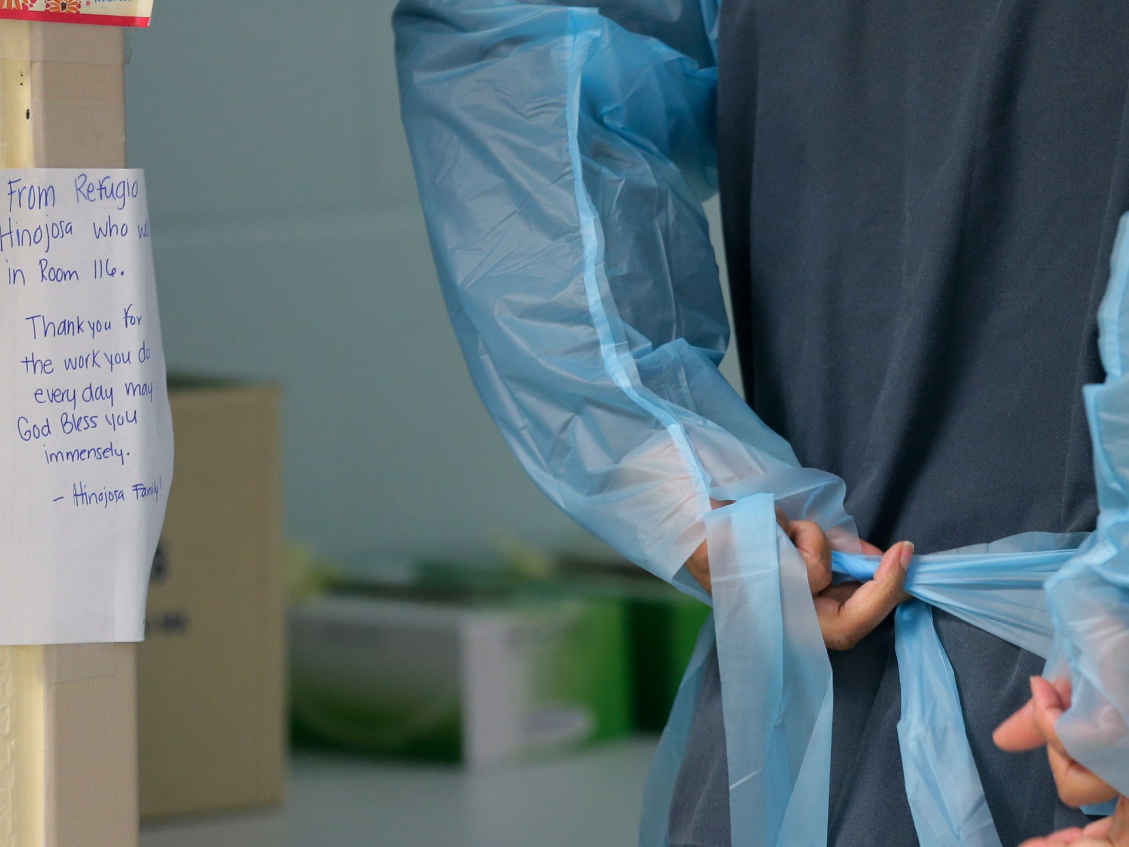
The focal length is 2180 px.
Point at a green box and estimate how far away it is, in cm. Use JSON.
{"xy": [460, 677], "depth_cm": 161.5}
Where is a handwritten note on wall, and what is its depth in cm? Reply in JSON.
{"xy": [63, 409], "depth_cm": 100.0}
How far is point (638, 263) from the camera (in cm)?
107.5
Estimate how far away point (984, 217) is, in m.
1.04
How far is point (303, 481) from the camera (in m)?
1.82
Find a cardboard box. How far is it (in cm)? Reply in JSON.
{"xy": [216, 612], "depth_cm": 152.5}
